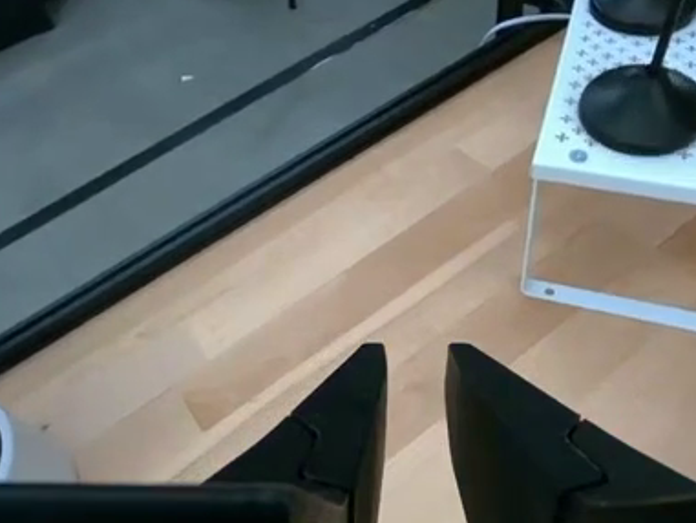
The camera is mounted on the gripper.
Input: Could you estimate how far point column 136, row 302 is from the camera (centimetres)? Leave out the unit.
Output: 47.7
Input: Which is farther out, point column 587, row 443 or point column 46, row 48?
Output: point column 46, row 48
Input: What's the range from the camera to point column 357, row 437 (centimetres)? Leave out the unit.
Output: 6.9
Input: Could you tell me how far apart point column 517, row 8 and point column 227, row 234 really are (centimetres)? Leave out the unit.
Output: 38.9
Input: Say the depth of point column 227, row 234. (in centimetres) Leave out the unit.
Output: 50.6
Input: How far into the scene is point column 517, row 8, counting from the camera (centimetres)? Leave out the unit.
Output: 61.8
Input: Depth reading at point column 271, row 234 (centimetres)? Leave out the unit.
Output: 50.0
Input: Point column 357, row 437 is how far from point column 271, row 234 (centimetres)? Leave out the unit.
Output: 43.8
